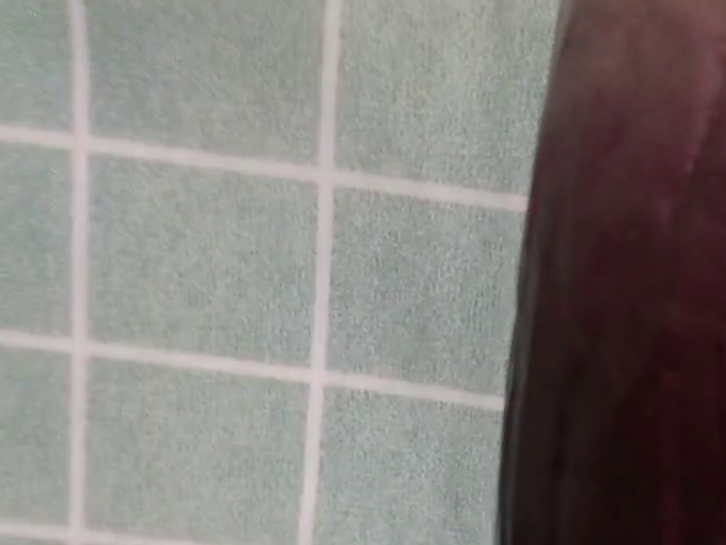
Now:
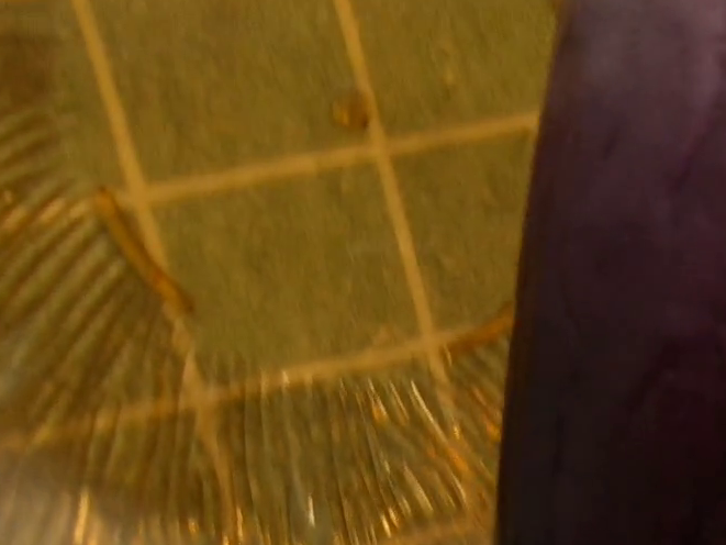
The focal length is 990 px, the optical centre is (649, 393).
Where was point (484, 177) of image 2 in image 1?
out of view
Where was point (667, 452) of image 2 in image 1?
moved
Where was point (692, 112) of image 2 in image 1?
moved
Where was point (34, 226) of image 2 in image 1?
out of view
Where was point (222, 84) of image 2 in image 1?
out of view
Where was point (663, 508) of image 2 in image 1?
moved
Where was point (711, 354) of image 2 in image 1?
moved
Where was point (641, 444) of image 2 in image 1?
moved
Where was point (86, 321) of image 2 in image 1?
out of view
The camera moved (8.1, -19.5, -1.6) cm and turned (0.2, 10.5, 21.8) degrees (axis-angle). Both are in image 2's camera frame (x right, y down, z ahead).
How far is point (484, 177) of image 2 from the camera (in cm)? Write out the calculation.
Match in image 1: out of view, so can't triangulate
Estimated depth ≈ 21.3 cm
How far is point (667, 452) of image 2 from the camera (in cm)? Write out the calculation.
Match in image 1: it moved, so can't triangulate
Estimated depth ≈ 9.7 cm
